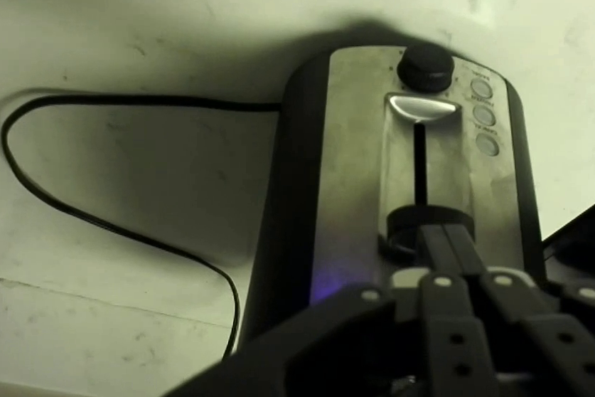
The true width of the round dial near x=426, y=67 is 2.8 centimetres.
